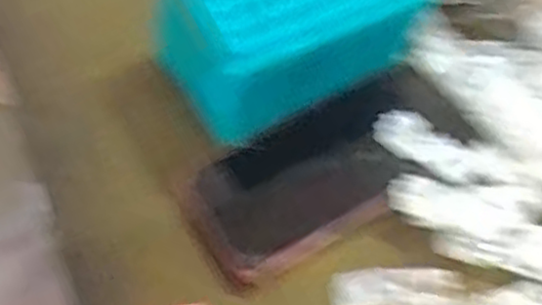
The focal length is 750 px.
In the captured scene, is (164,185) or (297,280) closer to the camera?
(297,280)

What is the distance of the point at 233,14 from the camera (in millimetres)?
406

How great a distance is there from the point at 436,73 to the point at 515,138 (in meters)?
0.077

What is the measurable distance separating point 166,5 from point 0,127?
0.862 metres

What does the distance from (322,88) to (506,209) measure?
125mm

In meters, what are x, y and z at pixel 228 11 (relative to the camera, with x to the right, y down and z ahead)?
(-0.023, -0.077, 0.406)

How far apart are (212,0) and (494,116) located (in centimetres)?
17.1

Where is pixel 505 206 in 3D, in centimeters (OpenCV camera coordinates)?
(12.4, 2.8, 39.1)

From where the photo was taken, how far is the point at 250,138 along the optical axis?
42.9cm

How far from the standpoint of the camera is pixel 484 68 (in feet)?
1.437

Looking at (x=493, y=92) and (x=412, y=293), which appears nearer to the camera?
(x=412, y=293)

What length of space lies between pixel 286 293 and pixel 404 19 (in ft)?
0.549

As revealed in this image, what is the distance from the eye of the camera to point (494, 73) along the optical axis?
1.423 ft

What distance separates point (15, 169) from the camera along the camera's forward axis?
47.39 inches

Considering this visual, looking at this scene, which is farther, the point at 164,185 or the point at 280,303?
the point at 164,185

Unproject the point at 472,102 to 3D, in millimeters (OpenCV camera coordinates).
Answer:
(117, -29, 430)

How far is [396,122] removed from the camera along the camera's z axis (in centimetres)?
42.1

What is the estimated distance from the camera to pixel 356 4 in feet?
1.359

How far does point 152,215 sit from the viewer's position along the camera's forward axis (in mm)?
426

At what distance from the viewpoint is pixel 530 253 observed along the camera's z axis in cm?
38.9

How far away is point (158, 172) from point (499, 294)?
196 millimetres
